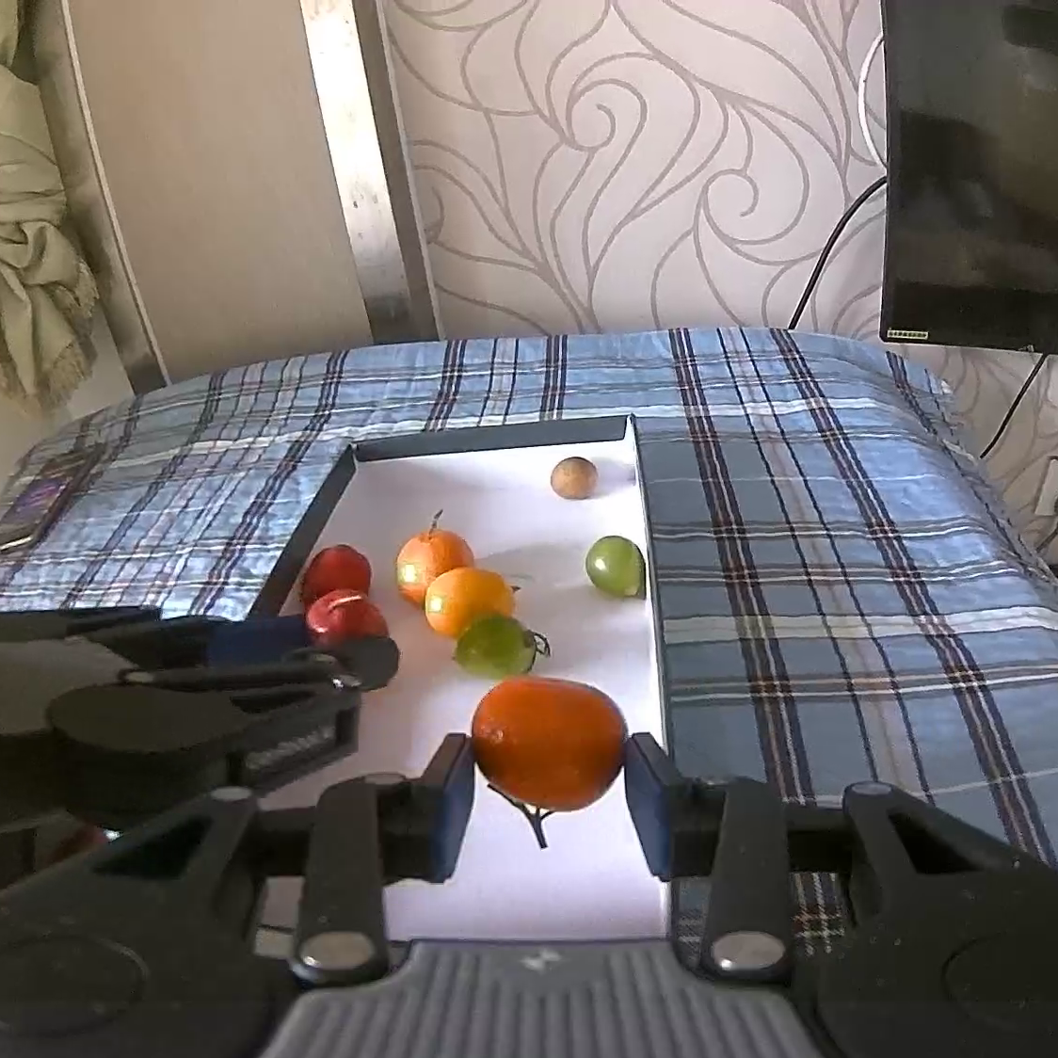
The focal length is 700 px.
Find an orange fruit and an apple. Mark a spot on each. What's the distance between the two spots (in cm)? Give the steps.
Orange fruit: at (549, 756), depth ≈ 14.0 cm
Apple: at (344, 615), depth ≈ 25.4 cm
Offset in the image plane ≈ 8.0 cm
Depth offset = 25.4 − 14.0 = 11.4 cm
Total distance = √(offset in the image plane² + depth offset²) = √(8.0² + 11.4²) = 13.9 cm
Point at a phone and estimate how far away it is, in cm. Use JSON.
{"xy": [45, 500], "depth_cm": 51.3}
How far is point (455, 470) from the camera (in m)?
0.414
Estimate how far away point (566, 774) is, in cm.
14.0
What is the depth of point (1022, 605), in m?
0.287
